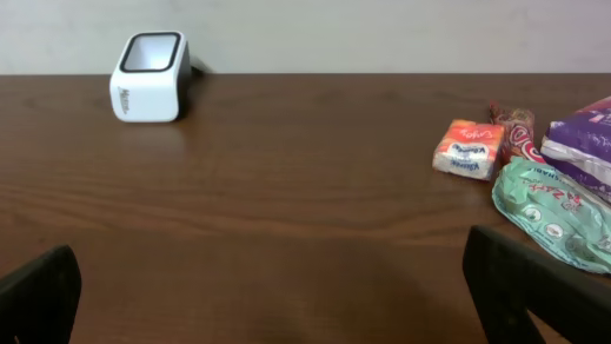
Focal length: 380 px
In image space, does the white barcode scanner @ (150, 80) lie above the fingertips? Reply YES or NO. YES
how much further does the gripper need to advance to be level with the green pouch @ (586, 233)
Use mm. 147
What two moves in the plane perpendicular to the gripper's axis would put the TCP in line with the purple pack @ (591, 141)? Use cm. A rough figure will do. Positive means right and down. (+29, +8)
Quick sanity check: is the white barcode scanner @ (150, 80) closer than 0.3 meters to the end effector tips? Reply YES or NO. NO
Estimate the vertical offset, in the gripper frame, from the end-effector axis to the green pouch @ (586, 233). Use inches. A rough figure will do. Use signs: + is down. +4
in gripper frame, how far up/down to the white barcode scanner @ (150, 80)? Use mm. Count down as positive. +70
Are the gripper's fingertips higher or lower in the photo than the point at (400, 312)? higher
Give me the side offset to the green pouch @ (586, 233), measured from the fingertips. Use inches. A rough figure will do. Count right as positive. +9
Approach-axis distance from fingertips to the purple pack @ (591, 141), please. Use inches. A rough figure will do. 9
